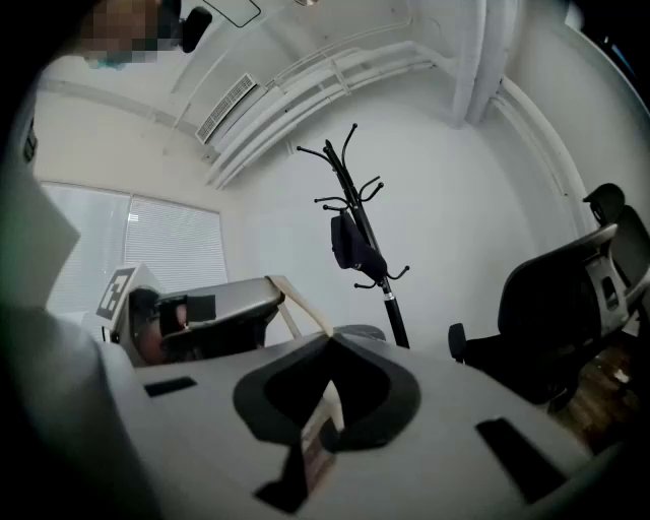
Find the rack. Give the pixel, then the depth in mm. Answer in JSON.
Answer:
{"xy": [391, 315], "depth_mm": 539}

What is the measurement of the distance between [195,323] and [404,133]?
5.608 ft

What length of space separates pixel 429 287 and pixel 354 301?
58.4cm

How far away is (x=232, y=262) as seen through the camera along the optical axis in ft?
5.644

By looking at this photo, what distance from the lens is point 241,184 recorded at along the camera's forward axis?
2057mm

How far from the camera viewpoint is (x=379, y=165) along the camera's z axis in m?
1.178

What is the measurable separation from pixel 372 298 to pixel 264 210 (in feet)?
5.164

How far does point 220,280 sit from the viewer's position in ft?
5.116

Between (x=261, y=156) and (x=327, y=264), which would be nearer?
(x=327, y=264)

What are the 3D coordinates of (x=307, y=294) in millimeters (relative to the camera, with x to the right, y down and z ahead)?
(-202, 353, 1446)

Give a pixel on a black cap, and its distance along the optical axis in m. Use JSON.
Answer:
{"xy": [355, 244], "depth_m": 0.501}

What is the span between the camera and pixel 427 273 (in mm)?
1003

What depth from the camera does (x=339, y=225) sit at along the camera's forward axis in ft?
1.766

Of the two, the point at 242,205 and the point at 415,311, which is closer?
the point at 415,311

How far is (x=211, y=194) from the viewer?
1.727 meters

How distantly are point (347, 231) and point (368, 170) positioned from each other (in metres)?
1.018

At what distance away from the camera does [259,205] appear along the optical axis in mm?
1825

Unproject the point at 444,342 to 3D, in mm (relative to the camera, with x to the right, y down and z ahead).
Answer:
(873, 643, 903)

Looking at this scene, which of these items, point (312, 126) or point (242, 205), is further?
point (242, 205)
